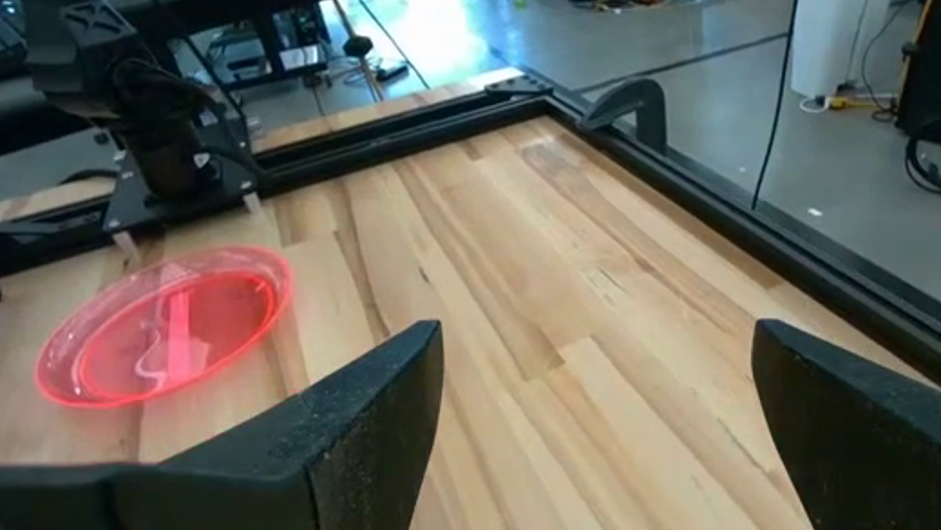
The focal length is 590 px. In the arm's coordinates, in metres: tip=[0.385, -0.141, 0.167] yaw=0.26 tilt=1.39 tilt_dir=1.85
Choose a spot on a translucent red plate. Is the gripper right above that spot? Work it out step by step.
Translucent red plate: at (185, 315)
Spot straight below the gripper: below the image
Offset right in the image ≈ -0.287 m
Offset up in the image ≈ 0.240 m
Image right, in the arm's axes = (cos(yaw), sin(yaw)) = (cos(0.26), sin(0.26)) = (0.966, 0.257)
Image up, in the arm's axes = (-sin(yaw), cos(yaw)) = (-0.257, 0.966)
Move = offset right · image right + offset up · image up = -0.287 · (0.966, 0.257) + 0.240 · (-0.257, 0.966) = (-0.339, 0.158) m
Goal = tip + move = (0.385, -0.141) + (-0.339, 0.158) = (0.046, 0.017) m
Distance to move = √((-0.339)² + 0.158²) = 0.374 m
Lined up (within 0.02 m)? 0.374 ≥ 0.02, so no
